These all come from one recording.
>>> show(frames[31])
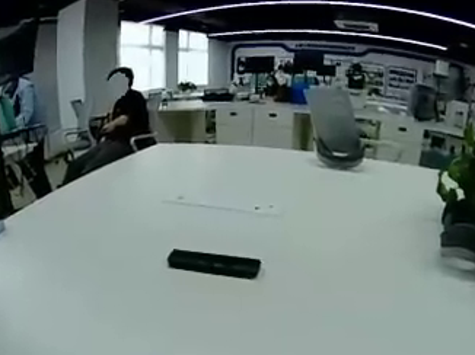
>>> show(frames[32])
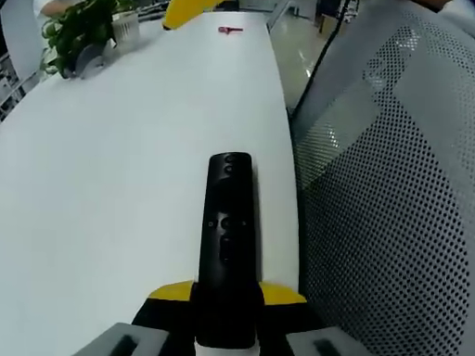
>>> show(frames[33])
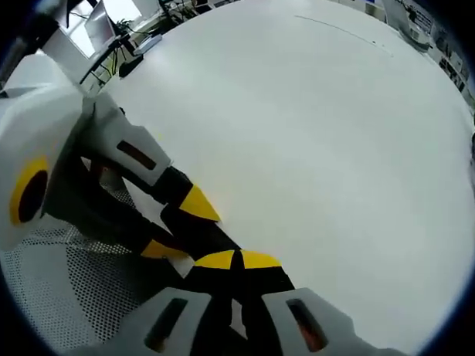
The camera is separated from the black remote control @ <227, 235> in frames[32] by 12.1 cm.
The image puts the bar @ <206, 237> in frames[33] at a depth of 13.5 cm.
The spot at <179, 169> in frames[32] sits 17.7 cm from the camera.
